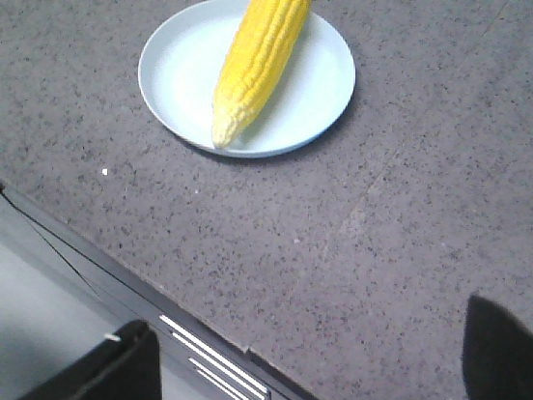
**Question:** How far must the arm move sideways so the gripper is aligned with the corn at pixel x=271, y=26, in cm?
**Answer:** Roughly 3.3 cm left.

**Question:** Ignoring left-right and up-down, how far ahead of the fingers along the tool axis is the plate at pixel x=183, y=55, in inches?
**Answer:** Looks like 14.1 in.

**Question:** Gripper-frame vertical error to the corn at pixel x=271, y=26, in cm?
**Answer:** For the arm to point straight at the corn at pixel x=271, y=26, its up/down shift in the gripper frame is 8.2 cm up.

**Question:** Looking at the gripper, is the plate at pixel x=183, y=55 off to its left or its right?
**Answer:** Left!

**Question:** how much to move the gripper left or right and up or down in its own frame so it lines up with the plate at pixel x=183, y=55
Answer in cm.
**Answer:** The gripper should go 11.6 cm left and 5.9 cm up.

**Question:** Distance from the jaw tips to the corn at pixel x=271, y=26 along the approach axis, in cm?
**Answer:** Roughly 31.9 cm.

